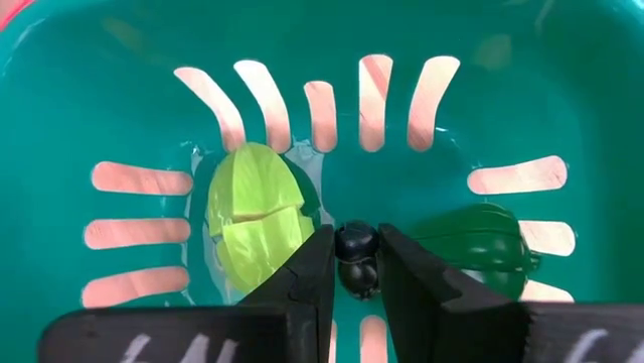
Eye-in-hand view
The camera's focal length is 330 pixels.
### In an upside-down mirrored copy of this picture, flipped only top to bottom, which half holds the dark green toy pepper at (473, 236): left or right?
Right

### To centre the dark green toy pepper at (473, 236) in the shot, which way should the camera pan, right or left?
Right

